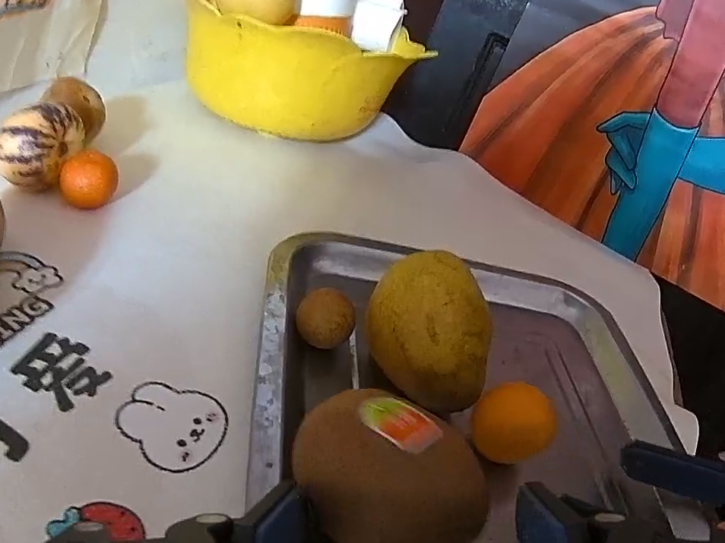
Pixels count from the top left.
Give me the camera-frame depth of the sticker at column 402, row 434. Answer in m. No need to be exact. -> about 0.15 metres
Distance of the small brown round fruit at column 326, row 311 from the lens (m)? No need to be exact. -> about 0.24 metres
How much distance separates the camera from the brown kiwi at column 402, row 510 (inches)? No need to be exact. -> about 6 inches
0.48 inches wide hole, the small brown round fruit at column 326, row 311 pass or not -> nope
